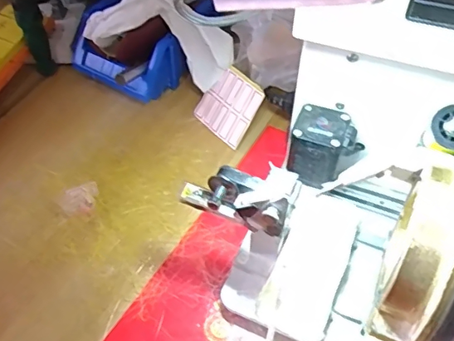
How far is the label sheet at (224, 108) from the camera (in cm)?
53.7
